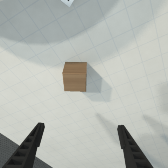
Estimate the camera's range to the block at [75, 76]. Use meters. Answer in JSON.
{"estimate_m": 0.139}
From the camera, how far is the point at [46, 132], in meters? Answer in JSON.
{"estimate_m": 0.240}
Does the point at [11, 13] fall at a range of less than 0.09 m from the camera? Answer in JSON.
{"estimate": false}
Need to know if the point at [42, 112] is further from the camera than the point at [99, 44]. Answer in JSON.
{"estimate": true}
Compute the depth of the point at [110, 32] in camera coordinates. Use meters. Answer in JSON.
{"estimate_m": 0.135}
